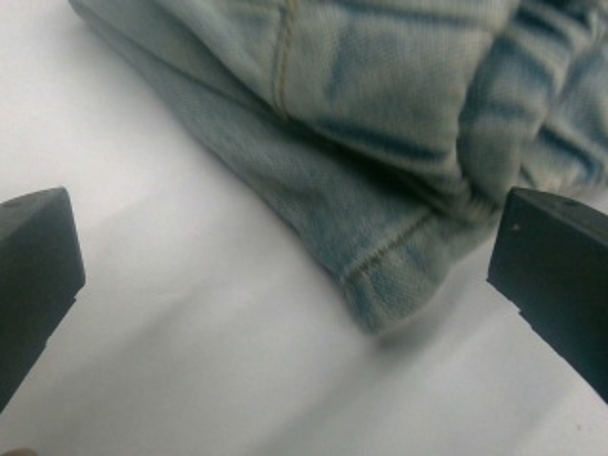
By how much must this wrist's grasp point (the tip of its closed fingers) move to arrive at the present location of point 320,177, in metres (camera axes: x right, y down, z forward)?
(0.009, -0.009, 0.001)

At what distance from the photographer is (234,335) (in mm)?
111

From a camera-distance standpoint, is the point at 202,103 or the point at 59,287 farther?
the point at 202,103

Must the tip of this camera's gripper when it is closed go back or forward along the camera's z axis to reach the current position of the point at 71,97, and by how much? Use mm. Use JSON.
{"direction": "forward", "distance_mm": 32}

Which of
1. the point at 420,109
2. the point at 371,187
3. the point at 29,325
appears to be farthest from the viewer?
the point at 371,187

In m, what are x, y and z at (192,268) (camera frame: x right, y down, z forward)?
(-0.032, 0.012, 0.118)

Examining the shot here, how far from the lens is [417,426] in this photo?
0.354ft

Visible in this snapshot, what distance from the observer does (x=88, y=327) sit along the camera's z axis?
106 mm

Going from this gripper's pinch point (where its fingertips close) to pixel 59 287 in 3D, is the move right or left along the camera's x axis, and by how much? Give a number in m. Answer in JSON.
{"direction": "left", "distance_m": 0.040}

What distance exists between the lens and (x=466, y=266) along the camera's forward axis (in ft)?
0.429

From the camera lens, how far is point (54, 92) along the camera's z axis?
13.9 cm

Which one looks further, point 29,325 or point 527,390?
point 527,390

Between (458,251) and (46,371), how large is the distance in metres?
0.110

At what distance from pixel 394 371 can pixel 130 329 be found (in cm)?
7.2

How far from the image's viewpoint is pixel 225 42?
0.330 feet

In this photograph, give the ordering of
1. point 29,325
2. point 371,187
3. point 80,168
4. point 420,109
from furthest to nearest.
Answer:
point 80,168, point 371,187, point 420,109, point 29,325

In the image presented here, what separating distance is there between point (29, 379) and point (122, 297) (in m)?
0.030

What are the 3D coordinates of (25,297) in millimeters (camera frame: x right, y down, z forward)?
(-45, 11, 63)

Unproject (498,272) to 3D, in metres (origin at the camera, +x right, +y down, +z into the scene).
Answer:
(0.040, 0.009, 0.090)

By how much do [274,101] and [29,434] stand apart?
0.100 metres

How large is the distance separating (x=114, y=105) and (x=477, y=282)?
13.4 cm

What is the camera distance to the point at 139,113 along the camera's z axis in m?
0.141

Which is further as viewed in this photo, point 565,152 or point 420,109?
point 565,152

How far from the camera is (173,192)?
12.8 centimetres

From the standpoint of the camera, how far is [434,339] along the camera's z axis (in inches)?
4.69

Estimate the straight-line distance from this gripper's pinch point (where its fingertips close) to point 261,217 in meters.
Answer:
0.023
